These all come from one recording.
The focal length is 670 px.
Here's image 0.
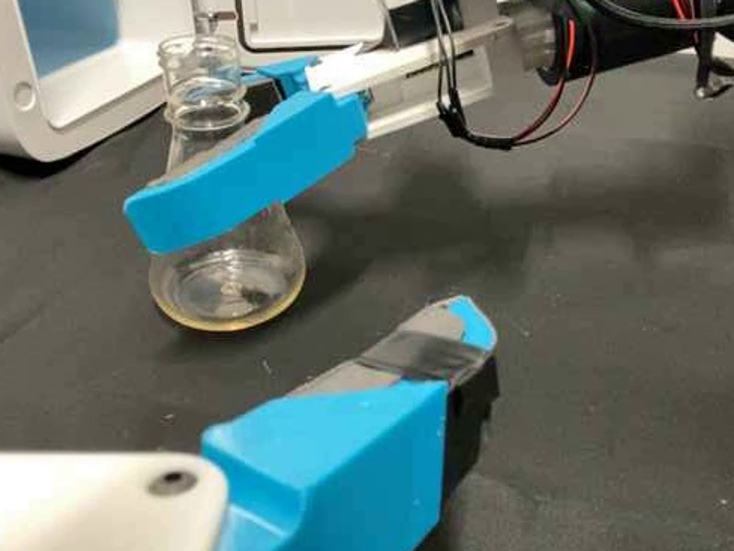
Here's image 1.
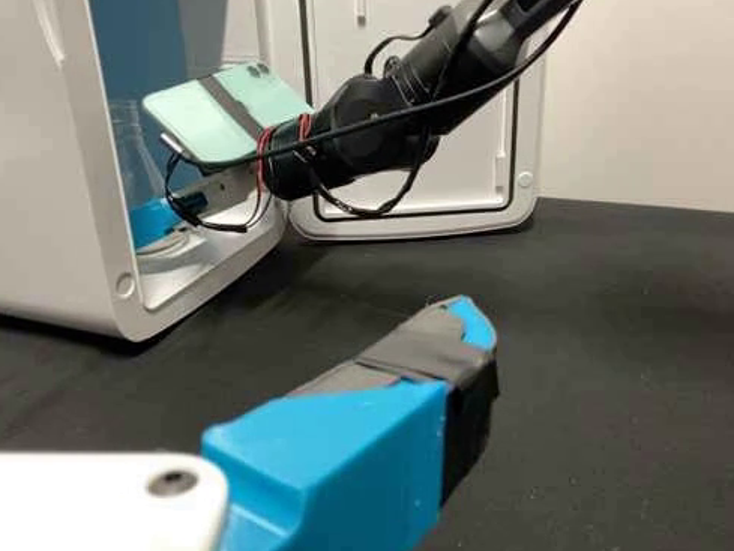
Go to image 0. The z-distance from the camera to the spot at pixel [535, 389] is 0.308 metres.
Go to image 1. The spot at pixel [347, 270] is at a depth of 0.655 metres.
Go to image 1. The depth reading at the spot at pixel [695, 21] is 0.715 metres.
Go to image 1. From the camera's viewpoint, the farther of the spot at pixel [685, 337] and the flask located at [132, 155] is the flask located at [132, 155].
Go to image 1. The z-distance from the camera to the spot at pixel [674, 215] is 0.765 metres.
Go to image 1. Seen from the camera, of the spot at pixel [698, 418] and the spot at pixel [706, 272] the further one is the spot at pixel [706, 272].
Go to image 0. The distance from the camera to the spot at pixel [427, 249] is 0.406 metres.
